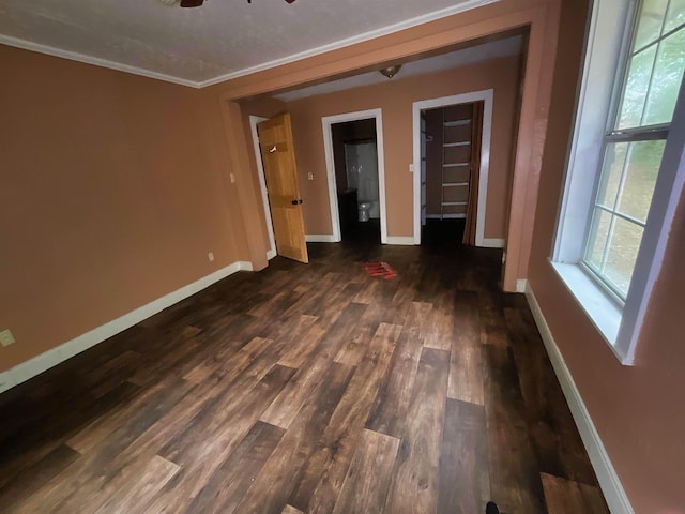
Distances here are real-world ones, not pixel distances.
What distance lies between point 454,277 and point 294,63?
2.88 m

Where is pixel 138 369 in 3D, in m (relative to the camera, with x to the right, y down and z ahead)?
(-1.60, 0.89, 2.16)

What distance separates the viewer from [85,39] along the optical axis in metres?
2.12

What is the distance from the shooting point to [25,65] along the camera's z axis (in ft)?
6.82

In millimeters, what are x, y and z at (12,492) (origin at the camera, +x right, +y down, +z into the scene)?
(-1632, 1161, 1361)

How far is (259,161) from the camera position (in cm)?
417

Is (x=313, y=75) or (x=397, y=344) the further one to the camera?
(x=313, y=75)

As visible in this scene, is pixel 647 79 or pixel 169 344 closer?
pixel 647 79

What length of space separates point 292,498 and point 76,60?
11.8 ft

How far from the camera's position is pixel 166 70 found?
113 inches

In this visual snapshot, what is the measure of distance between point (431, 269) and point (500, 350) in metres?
1.61

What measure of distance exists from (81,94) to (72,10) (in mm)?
832

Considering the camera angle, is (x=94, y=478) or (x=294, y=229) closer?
(x=94, y=478)

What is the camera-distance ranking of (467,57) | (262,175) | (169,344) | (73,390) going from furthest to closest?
(262,175) > (467,57) > (169,344) > (73,390)

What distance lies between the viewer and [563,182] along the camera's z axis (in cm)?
181

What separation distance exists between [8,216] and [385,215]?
4106 millimetres

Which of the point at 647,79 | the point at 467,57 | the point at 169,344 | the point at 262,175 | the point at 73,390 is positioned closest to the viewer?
the point at 647,79

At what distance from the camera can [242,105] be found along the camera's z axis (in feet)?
12.2

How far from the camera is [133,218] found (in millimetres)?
2809

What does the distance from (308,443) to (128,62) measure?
3.57 metres

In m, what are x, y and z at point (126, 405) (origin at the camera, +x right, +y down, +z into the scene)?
(-1.43, 0.98, 1.83)

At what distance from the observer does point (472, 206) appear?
4270 mm

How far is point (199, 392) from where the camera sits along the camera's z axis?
1.87m
